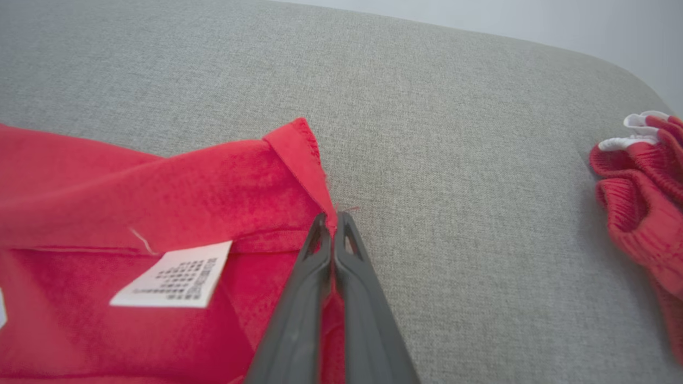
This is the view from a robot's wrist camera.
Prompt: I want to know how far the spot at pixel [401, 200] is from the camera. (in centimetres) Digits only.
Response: 13.5

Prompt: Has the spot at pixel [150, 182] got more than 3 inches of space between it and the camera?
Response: yes

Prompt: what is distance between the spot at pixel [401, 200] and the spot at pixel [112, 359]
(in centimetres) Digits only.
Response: 13.0

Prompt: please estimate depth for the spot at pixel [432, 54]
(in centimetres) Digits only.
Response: 22.0

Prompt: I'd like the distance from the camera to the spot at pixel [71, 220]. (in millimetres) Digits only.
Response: 94

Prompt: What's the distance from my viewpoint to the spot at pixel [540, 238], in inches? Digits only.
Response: 5.2

